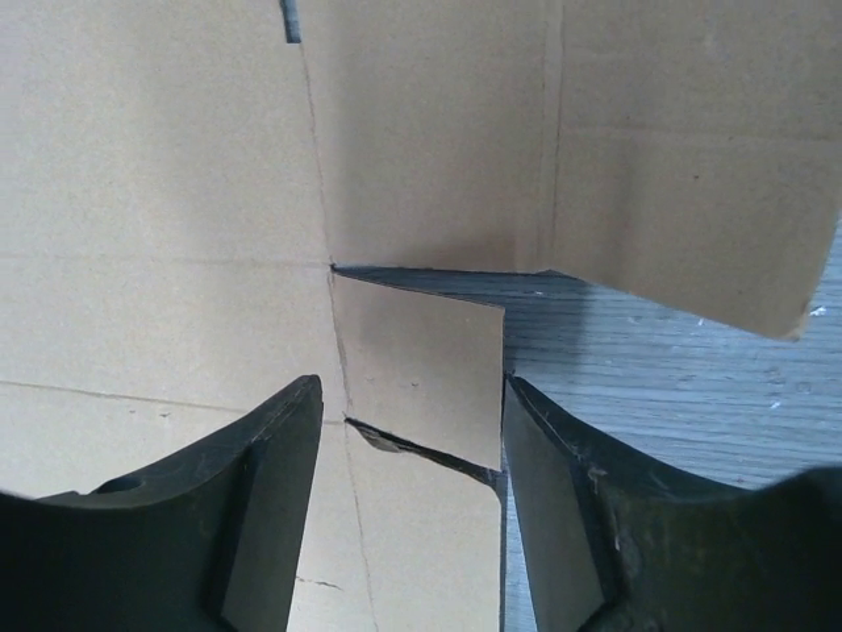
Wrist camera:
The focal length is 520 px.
(1) Horizontally speaking, is the paper box located at x=645, y=150 right of the tool tip? (yes/no)
Solution: yes
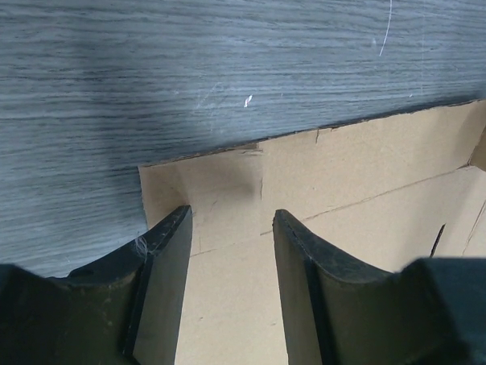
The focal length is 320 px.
(2) Horizontally speaking, is the box located at x=389, y=187 right of the tool tip? (yes/no)
Solution: yes
